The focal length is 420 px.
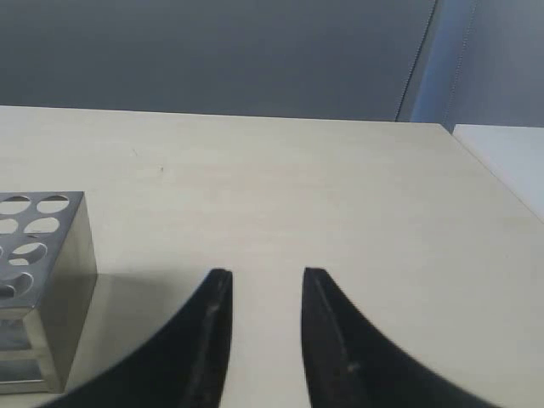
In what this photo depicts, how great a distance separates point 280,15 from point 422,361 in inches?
28.09

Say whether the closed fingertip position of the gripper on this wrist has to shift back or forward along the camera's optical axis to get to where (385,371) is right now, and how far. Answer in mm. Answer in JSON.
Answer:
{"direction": "back", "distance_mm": 51}

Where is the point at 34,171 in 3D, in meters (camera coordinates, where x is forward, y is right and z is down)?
(0.493, -0.275, -0.018)

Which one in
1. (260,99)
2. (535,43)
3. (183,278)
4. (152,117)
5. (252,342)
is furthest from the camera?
(260,99)

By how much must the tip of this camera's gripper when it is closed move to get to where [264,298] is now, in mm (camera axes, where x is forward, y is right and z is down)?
(238, -5, 64)

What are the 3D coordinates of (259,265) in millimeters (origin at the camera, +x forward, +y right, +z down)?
(391, -10, 74)

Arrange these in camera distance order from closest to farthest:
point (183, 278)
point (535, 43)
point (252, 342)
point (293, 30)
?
point (252, 342), point (183, 278), point (535, 43), point (293, 30)

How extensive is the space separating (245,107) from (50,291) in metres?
0.734

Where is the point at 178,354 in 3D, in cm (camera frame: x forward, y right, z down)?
(7.4, -1.6, 2.9)

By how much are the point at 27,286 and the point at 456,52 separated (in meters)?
0.914

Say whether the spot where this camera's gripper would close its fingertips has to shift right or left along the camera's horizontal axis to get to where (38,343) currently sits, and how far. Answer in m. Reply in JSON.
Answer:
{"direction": "left", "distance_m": 0.135}

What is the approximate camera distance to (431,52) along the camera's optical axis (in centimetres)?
90.1

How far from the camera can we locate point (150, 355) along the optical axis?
0.073 metres

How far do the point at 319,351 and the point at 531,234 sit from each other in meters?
0.469

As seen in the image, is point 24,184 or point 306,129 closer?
point 24,184

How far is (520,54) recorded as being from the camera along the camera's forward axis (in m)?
0.769

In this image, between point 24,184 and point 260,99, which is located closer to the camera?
point 24,184

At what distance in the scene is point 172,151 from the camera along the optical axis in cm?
56.1

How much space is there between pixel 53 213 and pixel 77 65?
2.250ft

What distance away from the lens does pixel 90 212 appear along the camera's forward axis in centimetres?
43.8

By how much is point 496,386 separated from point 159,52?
0.804 meters

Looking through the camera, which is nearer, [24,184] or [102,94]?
[24,184]

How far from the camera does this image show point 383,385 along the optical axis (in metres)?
0.065

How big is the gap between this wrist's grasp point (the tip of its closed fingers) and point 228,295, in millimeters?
21

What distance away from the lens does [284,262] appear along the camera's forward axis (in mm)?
399

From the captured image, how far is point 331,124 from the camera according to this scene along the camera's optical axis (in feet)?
2.238

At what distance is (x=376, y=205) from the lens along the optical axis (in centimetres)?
49.4
